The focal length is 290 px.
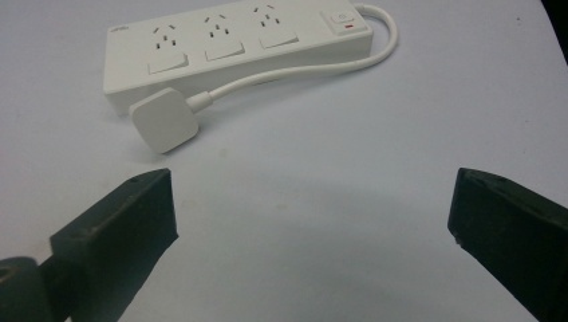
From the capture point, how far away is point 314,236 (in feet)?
0.553

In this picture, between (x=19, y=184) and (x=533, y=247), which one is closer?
(x=533, y=247)

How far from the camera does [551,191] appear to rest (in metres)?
0.178

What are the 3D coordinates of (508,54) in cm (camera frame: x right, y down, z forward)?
(19.4, -9.1, 24.9)

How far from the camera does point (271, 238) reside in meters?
0.169

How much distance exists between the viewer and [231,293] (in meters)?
0.154

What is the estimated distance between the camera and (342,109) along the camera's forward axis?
221mm

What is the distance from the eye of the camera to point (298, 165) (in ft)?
0.641

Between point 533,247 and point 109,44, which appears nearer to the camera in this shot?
point 533,247

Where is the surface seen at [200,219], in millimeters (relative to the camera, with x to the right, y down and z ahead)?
(-51, 36, 177)

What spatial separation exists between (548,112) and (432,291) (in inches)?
6.63

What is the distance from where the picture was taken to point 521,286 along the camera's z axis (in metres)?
0.070

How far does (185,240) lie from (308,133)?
0.108 m

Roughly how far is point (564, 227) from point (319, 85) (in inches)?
7.63

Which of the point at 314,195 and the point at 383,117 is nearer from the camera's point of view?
the point at 314,195

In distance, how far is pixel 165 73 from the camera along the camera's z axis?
216 mm

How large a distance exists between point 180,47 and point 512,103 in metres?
0.260

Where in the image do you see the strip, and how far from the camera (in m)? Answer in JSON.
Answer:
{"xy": [235, 46], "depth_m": 0.226}
